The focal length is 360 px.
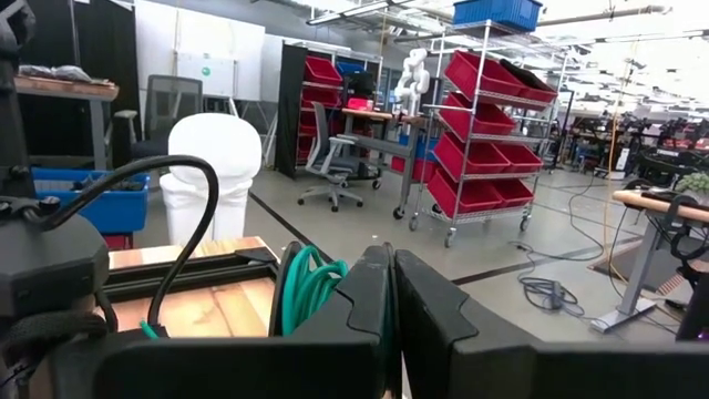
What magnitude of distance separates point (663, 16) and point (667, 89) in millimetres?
1170

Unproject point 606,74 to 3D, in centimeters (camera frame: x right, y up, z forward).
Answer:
(375.3, 189.5, 530.0)

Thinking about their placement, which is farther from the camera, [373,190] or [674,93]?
[674,93]

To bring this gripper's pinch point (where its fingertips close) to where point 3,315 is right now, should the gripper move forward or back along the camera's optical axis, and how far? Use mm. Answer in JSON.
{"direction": "forward", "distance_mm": 95}

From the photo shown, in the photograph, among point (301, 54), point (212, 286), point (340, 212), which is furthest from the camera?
point (301, 54)

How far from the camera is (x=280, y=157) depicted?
4.747 m

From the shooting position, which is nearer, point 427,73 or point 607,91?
point 427,73

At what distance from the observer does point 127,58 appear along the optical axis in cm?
339.5

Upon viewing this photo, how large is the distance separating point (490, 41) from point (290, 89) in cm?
245.5

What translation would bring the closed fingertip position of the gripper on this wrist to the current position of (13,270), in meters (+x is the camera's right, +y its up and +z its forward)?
(-0.198, -0.020, 0.085)

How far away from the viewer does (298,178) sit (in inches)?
179.32

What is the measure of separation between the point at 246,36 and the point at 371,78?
1.668 m

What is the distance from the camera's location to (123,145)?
2.774m

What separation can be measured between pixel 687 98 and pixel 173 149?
653.4 centimetres

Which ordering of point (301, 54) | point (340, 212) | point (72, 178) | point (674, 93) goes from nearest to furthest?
1. point (72, 178)
2. point (340, 212)
3. point (301, 54)
4. point (674, 93)

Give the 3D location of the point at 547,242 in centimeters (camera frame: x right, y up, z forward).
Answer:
(178.7, -37.9, 331.3)

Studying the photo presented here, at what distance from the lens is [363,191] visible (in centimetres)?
435.4

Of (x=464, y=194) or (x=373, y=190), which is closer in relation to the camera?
(x=464, y=194)

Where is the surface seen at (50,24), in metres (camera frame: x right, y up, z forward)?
(-2.701, 1.560, 3.134)

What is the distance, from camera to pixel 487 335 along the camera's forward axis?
0.059 metres

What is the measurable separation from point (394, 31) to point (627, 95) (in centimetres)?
366.9

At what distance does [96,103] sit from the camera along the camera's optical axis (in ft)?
6.258

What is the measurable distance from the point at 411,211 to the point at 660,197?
2103mm

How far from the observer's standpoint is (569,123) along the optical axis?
5.803 meters

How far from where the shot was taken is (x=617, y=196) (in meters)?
1.840

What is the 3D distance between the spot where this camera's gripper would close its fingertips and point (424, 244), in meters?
2.919

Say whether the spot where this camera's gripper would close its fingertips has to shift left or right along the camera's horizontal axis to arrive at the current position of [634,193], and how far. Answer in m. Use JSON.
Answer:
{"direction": "right", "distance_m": 1.420}
